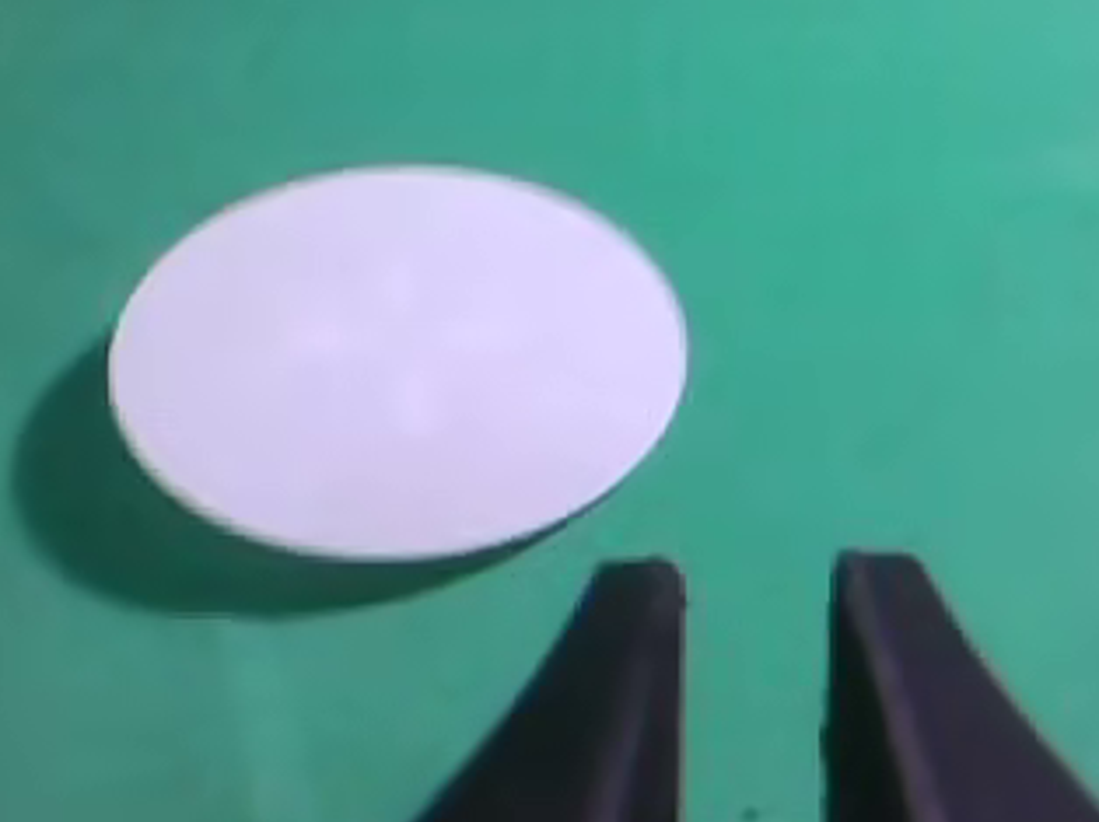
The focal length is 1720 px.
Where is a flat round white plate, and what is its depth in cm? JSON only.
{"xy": [393, 358], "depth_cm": 36.0}
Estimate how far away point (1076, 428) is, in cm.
34.5
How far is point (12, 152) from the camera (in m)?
0.440
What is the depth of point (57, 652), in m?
0.311
